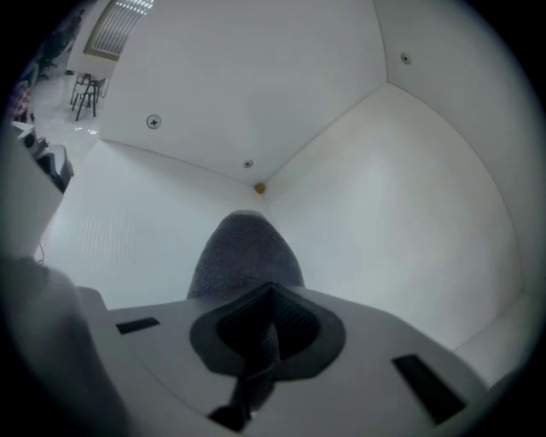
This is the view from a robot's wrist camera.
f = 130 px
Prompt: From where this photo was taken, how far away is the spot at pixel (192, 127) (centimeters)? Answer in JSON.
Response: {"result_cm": 10.4}

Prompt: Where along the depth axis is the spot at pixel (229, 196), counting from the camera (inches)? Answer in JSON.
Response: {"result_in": 6.9}

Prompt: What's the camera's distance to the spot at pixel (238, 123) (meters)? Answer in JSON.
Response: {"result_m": 0.123}

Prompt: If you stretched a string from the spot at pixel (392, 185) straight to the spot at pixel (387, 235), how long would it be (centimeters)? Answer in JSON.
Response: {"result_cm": 5.9}

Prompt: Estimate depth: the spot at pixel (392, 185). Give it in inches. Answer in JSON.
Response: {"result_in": 4.7}

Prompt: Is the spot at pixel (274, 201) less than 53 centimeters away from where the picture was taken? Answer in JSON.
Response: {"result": true}

